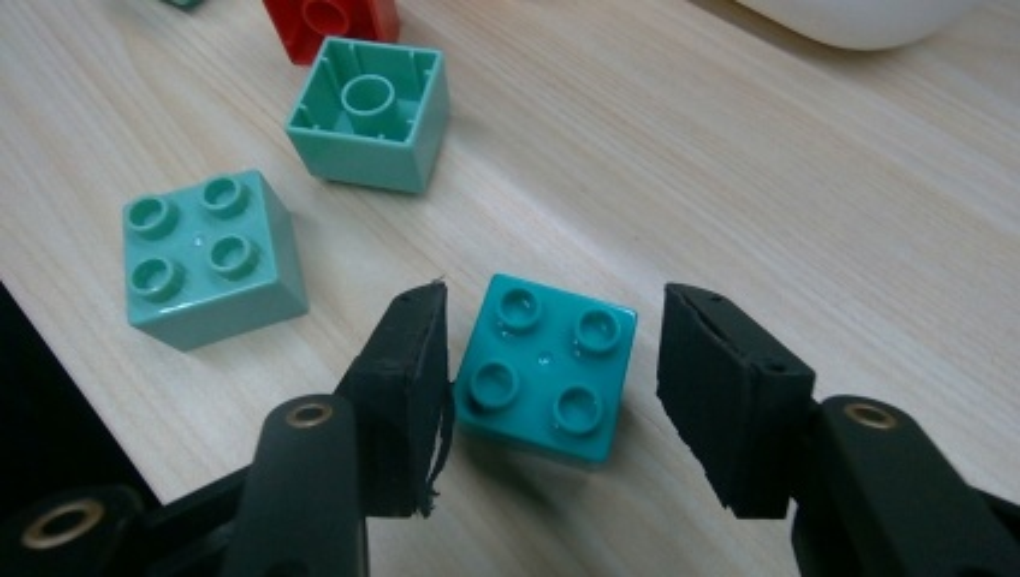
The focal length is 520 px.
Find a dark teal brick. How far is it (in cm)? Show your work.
Position in the image: (547, 366)
Edge pixels: (525, 445), (568, 292)
Span in the image = sqrt((568 - 525)^2 + (445 - 292)^2) = 159 px
Physical span ≈ 3.3 cm
Distance = focal length * physical span / span in the image = 520 * 3.3 / 159 = 10.8 cm
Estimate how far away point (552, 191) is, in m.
0.142
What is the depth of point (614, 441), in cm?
11.5
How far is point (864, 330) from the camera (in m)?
0.125
